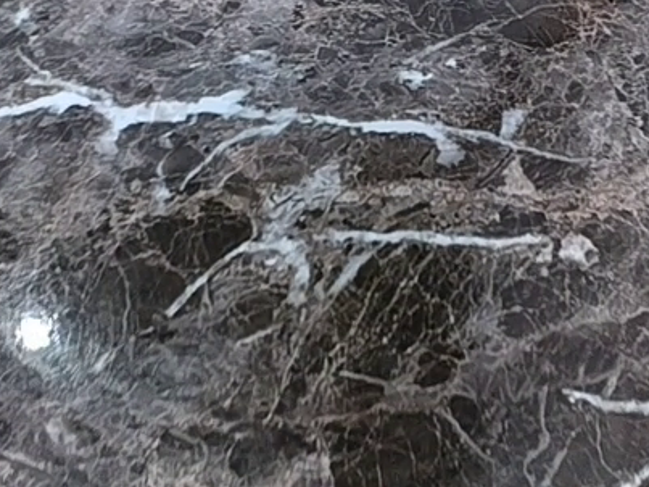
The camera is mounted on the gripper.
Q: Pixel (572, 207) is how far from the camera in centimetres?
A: 20.1
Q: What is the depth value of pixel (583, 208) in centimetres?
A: 20.1
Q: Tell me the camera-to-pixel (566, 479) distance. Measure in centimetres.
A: 19.1
